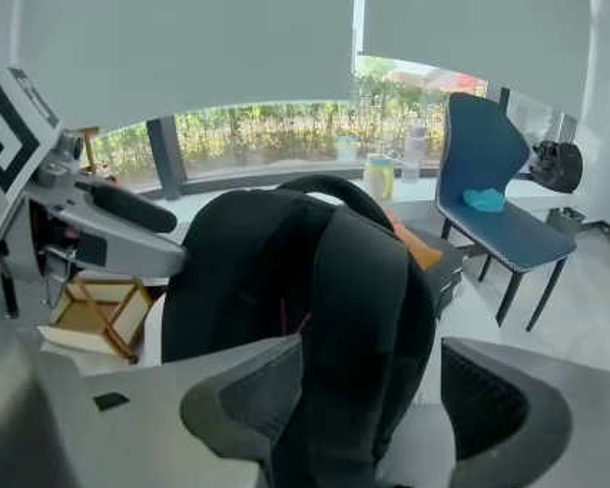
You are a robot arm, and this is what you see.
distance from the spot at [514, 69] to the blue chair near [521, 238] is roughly 103.9 centimetres
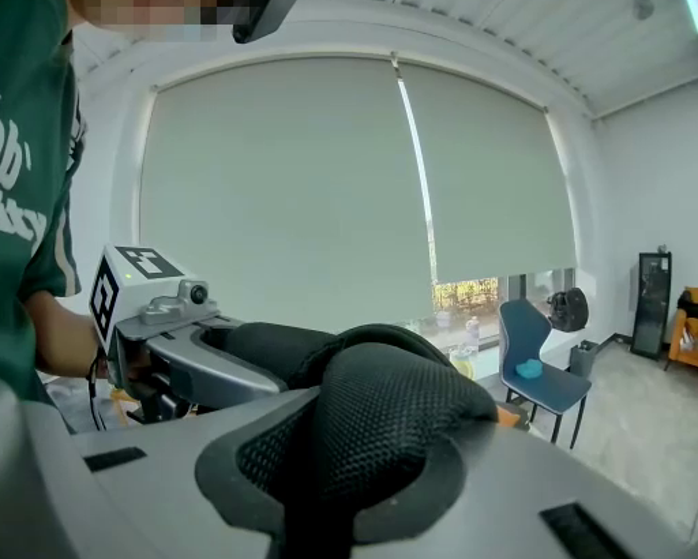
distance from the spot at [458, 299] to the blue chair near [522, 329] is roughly 52.2 centimetres
